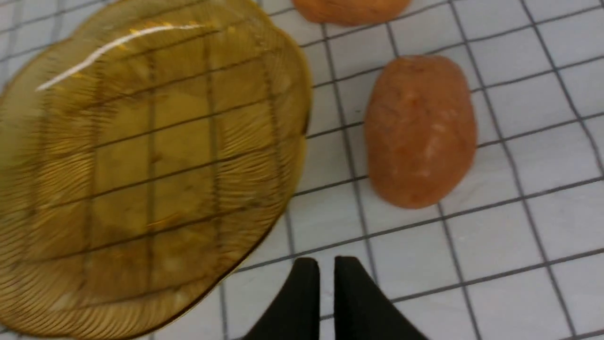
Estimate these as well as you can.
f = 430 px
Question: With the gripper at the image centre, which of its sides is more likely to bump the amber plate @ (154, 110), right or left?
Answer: left

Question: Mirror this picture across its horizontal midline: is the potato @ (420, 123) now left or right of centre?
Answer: right

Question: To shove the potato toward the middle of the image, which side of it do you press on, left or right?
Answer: right

